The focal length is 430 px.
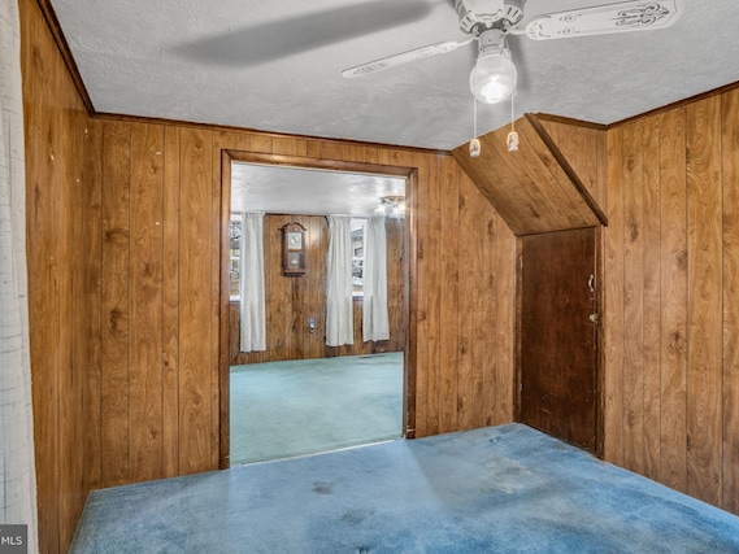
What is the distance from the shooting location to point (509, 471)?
108 inches

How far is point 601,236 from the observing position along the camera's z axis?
2972 millimetres

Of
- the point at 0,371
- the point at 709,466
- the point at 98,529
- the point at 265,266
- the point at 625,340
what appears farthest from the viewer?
the point at 265,266

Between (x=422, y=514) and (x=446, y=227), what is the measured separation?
6.58ft

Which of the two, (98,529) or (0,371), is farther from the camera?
(98,529)

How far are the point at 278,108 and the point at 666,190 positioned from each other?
7.73 feet

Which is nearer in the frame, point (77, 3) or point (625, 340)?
point (77, 3)

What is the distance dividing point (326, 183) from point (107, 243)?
2.29 m

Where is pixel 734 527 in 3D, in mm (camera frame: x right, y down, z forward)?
(1786, 1229, 2177)

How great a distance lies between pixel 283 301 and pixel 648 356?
4767mm

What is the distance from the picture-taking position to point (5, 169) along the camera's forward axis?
0.87m

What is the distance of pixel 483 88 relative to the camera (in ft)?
4.66

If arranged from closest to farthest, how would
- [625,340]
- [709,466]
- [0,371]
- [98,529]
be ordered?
1. [0,371]
2. [98,529]
3. [709,466]
4. [625,340]

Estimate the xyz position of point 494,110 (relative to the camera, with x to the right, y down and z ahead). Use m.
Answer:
(0.74, -0.99, 2.59)

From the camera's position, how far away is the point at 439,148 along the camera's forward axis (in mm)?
3320

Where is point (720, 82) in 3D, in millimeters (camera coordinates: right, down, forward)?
(1771, -987, 2245)

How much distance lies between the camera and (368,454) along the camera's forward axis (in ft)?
9.79

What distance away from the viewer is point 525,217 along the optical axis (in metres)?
3.39

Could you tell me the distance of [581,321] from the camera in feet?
10.2

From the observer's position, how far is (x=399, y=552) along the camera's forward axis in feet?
6.33

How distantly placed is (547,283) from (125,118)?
3123mm

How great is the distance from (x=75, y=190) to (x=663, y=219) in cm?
327

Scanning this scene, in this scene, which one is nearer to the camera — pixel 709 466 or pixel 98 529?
pixel 98 529
